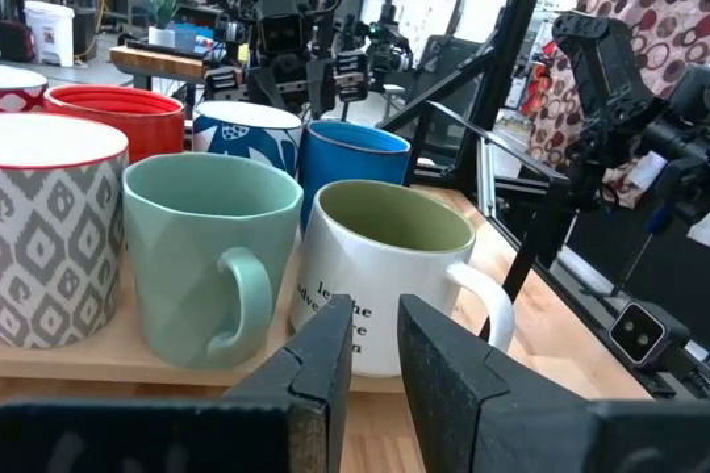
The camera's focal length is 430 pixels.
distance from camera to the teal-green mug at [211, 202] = 0.26 m
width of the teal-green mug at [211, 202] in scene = 0.07 m
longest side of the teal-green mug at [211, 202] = 0.12 m
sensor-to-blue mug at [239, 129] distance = 0.29 m
